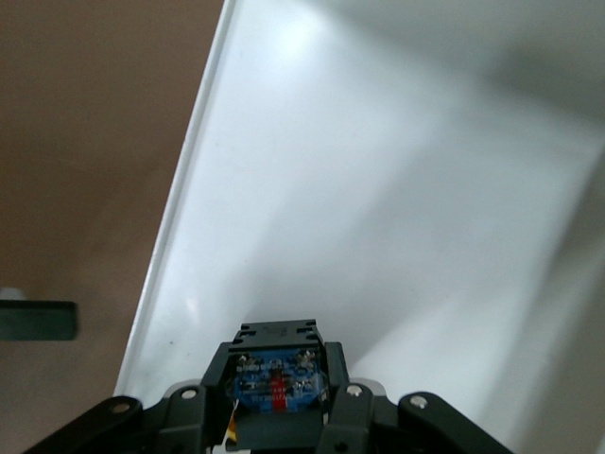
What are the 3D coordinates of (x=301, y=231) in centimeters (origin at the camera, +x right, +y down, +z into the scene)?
(-0.2, 0.2, 24.1)

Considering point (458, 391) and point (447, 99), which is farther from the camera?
point (458, 391)

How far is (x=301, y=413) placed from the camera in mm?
135

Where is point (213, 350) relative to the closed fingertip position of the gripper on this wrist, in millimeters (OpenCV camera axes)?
(-51, 23, 84)

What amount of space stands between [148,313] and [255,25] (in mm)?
205

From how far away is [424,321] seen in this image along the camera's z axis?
0.811 feet

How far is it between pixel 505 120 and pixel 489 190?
0.150ft

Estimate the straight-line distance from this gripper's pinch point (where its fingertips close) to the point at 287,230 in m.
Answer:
0.097

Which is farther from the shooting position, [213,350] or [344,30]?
[213,350]

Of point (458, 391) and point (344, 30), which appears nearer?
point (344, 30)

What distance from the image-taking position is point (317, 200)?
23.8cm

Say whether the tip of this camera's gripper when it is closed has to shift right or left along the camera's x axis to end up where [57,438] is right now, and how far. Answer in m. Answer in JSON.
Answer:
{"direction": "left", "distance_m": 0.054}

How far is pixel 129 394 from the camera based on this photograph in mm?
253

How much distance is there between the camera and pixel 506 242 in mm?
241

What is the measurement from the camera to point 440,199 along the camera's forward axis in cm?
23.8

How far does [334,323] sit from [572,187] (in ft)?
0.597

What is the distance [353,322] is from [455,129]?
143mm

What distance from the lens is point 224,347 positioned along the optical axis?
6.11 inches

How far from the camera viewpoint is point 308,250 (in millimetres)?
242

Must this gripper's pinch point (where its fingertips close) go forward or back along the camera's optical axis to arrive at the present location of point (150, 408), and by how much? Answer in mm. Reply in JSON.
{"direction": "back", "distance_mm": 47}

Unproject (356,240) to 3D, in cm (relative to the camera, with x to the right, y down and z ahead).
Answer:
(3.4, 0.8, 24.1)

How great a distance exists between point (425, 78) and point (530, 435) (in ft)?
0.796

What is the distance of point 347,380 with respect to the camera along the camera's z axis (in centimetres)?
12.5

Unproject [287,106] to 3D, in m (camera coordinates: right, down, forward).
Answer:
(-0.011, -0.077, 0.231)

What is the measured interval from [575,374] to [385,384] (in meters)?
0.120
